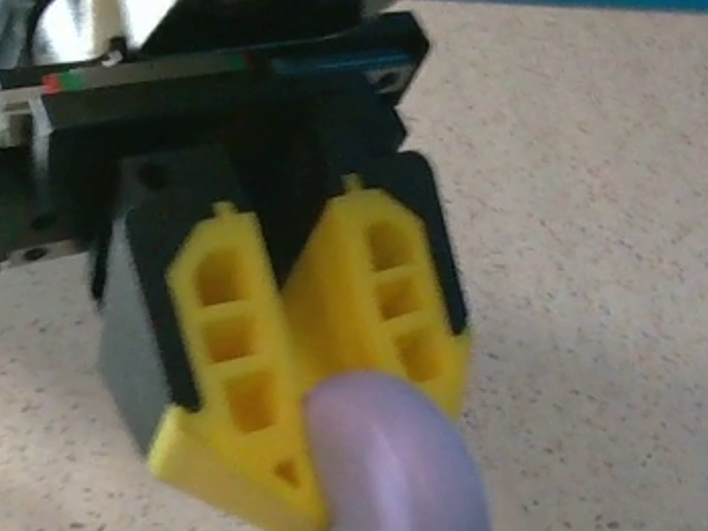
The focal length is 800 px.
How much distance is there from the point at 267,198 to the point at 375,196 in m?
0.030

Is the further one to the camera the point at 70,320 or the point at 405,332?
the point at 70,320

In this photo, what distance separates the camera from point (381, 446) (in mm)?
136

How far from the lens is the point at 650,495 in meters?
0.354

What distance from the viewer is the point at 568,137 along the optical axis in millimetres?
511

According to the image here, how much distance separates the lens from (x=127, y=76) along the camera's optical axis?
0.483 feet

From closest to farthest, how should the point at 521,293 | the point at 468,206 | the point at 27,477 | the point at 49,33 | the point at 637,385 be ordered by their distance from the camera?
the point at 49,33
the point at 27,477
the point at 637,385
the point at 521,293
the point at 468,206

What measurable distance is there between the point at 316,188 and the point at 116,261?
1.70 inches

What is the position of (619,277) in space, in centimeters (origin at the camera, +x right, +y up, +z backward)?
(14.0, -0.7, -43.8)

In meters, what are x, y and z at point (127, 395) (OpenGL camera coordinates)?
(-0.046, -0.026, -0.156)

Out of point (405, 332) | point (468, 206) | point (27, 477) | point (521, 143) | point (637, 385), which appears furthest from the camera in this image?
point (521, 143)

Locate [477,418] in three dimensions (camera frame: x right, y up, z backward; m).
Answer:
(0.056, -0.071, -0.370)

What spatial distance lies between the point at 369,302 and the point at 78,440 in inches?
9.07

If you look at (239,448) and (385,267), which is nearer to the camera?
(239,448)

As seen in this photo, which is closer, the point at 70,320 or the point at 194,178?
the point at 194,178

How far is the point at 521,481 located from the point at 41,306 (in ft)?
0.798

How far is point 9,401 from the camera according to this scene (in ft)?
1.137

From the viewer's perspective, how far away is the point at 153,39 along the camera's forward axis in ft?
0.418

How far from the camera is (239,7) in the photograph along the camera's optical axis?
0.123 meters

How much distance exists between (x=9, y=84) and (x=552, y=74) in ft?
1.514

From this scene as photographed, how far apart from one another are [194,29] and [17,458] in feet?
0.860

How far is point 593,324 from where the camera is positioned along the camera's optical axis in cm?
41.5

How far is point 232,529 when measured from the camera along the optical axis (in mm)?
321
